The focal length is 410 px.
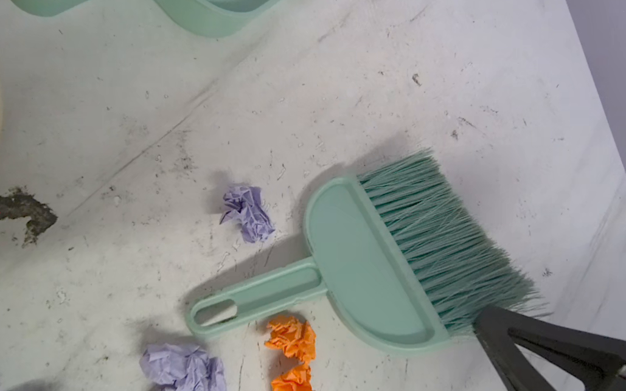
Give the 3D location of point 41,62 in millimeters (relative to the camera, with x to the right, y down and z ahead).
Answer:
(-150, -68, 220)

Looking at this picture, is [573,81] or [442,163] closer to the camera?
[442,163]

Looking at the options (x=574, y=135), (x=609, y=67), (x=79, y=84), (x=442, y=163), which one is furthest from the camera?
(x=609, y=67)

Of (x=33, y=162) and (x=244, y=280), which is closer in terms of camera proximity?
(x=33, y=162)

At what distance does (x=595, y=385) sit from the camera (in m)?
0.209

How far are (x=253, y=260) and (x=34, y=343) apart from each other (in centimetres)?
12.0

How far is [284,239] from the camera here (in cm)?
26.5

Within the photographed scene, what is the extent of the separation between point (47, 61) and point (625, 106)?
0.629m

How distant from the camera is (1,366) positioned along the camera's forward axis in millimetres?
179

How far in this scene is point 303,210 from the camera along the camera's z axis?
277 millimetres

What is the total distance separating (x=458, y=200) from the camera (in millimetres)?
318

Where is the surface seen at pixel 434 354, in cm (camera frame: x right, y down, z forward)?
(8.7, 10.9, 30.1)

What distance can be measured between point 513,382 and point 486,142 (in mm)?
228

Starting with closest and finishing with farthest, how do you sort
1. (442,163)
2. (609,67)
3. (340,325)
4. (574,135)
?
(340,325) < (442,163) < (574,135) < (609,67)

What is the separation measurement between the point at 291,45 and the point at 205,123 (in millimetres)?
91

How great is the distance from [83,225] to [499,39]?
0.414 meters

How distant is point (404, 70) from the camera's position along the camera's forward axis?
357mm

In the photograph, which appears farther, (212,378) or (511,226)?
(511,226)

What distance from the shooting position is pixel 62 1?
7.57 inches

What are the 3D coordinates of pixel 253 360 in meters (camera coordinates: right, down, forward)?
(-0.036, 0.091, 0.237)

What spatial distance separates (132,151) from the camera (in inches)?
9.13

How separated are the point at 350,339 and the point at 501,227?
18.1 centimetres

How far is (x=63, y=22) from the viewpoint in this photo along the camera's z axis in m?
0.230
